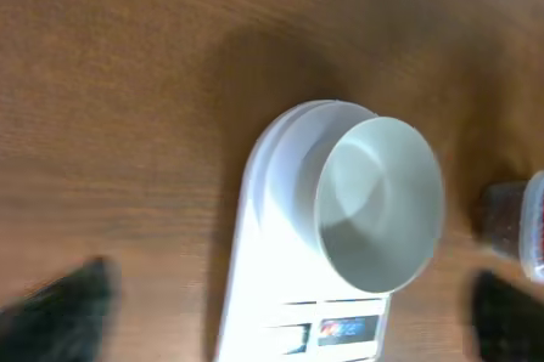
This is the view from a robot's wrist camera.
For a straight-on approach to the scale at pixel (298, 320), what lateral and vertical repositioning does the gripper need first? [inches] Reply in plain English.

Shift it 0.0 inches to the right and 7.2 inches down.

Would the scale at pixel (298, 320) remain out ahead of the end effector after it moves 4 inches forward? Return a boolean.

True

